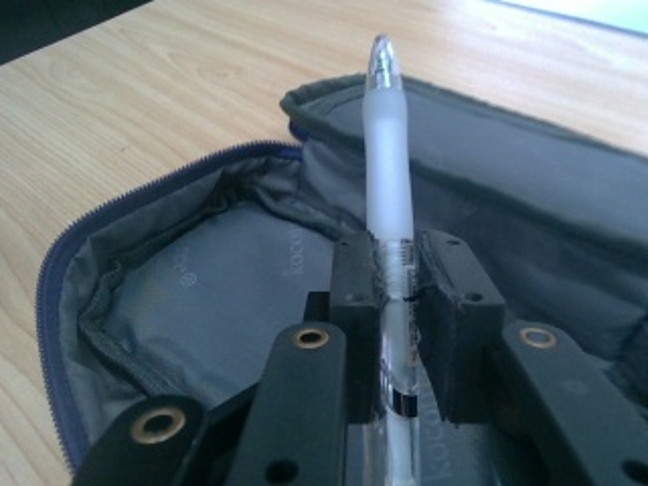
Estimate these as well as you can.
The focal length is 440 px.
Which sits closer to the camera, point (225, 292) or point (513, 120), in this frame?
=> point (225, 292)
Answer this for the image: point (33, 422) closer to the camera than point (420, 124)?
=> yes
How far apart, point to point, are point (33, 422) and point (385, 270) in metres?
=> 0.15
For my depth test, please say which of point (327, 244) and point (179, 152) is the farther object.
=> point (179, 152)
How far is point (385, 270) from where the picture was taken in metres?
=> 0.09
